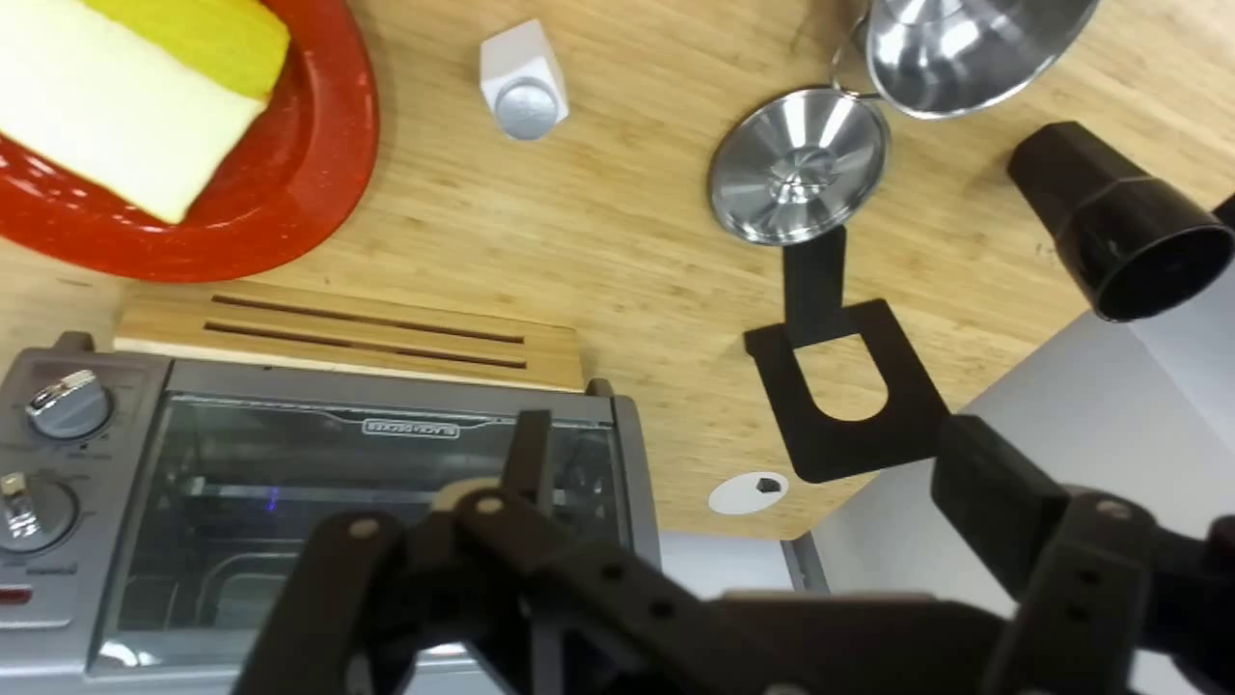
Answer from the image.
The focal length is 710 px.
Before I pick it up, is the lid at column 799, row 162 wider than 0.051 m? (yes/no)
yes
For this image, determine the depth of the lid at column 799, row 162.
0.475 m
